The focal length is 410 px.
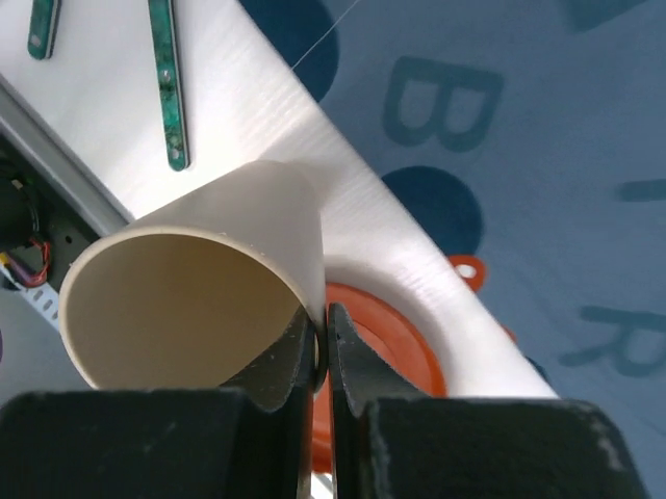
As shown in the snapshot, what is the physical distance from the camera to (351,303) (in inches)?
10.79

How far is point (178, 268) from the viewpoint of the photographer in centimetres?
18.4

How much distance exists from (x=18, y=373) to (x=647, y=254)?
21.56 inches

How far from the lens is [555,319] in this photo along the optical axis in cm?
24.1

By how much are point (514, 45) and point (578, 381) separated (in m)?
0.202

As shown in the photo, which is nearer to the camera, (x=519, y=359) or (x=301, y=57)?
(x=301, y=57)

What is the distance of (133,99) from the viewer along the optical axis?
25.9 cm

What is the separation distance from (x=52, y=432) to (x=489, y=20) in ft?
0.734

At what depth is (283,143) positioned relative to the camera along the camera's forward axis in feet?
0.804

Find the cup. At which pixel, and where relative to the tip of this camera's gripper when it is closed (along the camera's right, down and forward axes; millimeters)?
[177,301], offset (-65, 1, 30)

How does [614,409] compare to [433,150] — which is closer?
[433,150]

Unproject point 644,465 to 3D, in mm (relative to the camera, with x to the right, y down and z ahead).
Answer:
(206, 140, 266)

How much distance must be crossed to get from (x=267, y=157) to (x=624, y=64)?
18.8cm

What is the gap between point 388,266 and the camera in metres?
0.259

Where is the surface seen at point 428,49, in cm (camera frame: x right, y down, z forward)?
(4.8, -10.2, 20.3)

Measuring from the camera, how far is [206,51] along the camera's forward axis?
0.768 ft

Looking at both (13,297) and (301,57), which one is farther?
(13,297)

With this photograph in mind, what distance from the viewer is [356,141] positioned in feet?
0.756
